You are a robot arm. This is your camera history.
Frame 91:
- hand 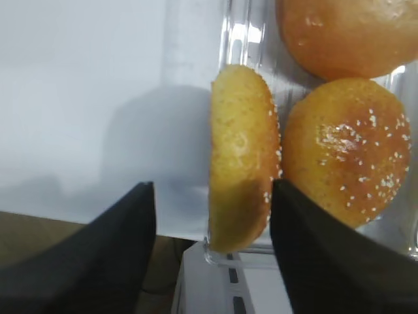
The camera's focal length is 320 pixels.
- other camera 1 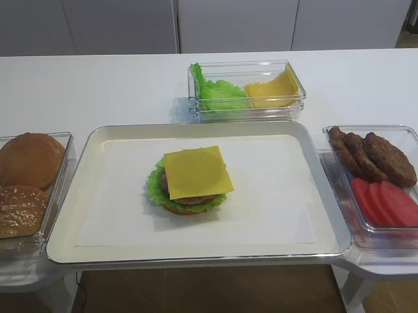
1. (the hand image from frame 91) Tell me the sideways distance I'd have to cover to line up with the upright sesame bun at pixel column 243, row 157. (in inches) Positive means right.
+0.5
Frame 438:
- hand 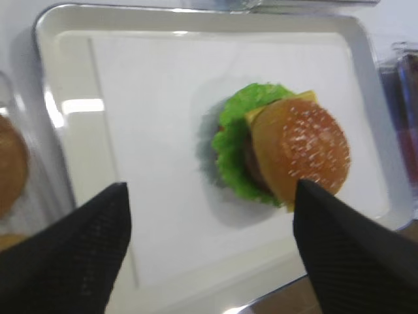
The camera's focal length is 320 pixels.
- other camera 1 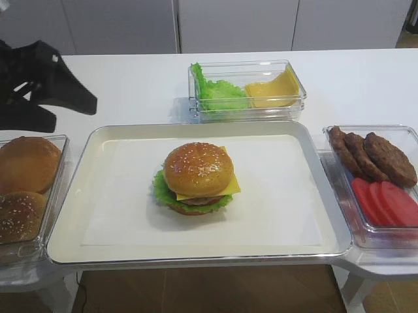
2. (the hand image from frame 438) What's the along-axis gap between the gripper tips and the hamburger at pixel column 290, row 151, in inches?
4.6
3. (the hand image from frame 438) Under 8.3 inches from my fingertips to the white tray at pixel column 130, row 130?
Yes.
